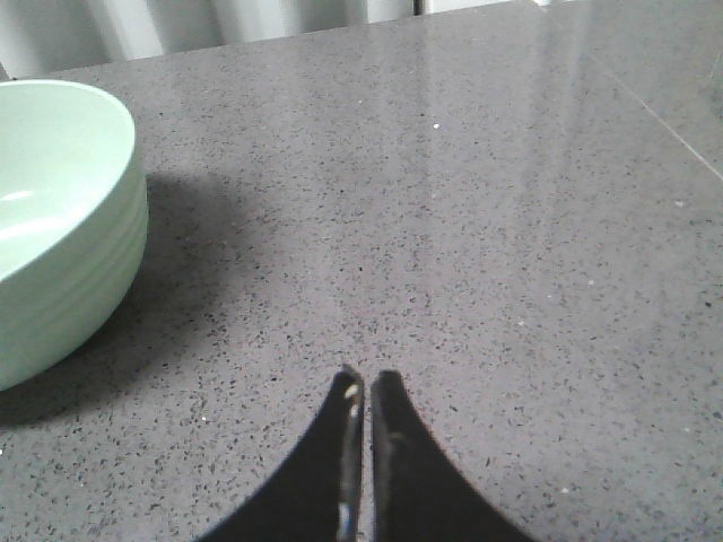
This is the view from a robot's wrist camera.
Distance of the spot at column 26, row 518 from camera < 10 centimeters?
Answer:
nope
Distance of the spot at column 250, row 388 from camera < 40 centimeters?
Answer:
yep
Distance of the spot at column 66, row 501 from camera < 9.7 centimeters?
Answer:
nope
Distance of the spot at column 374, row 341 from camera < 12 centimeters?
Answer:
nope
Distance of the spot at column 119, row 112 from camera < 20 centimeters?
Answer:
nope
